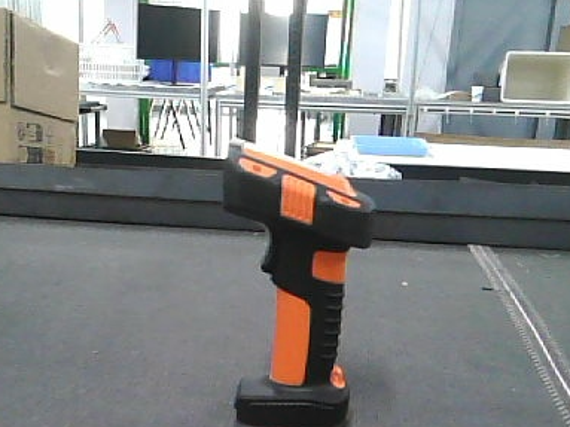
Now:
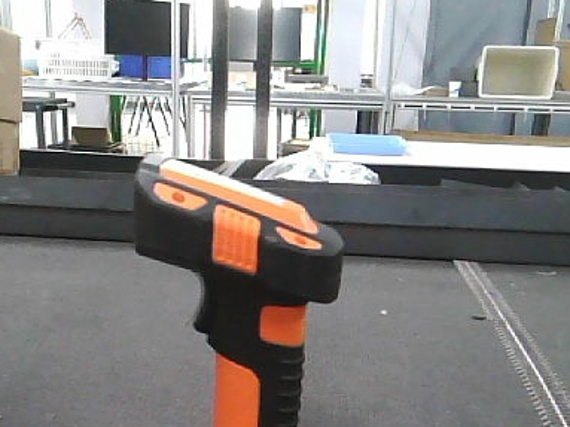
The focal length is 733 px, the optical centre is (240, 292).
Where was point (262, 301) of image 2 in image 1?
[315, 247]
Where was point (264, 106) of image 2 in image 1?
[293, 109]
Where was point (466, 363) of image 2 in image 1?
[475, 322]
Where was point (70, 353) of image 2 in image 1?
[143, 309]
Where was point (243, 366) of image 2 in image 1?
[298, 298]
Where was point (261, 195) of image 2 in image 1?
[314, 168]
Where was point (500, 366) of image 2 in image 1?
[504, 324]
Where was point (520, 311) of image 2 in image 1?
[524, 284]
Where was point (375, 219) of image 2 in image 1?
[399, 207]
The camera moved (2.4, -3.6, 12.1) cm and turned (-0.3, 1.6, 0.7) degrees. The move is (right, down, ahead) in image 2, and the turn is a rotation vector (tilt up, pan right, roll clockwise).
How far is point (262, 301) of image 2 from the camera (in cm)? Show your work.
Same point in image 1: (315, 247)
Lens distortion: small
With the camera's turn undone = (315, 247) rotated by (0.3, -1.6, -0.7) degrees = (294, 242)
Parallax in y = 242 - 301 = -59 px
Pixels from centre = 242 - 292 = -50 px
Depth = (focal length × move down - pixels from centre × move ahead) / parallax = (733 × (-3.6) - (-50) × 12.1) / (-59) = (-2638.8 - (-605)) / (-59) = -2033.8 / (-59) = 34.5 cm
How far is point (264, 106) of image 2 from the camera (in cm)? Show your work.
Same point in image 1: (293, 109)
Lens distortion: small
With the camera's turn undone = (293, 109) rotated by (0.3, -1.6, -0.7) degrees = (270, 105)
Parallax in x = 270 - 264 = 6 px, too small to triangulate
Depth ≈ 200.8 cm
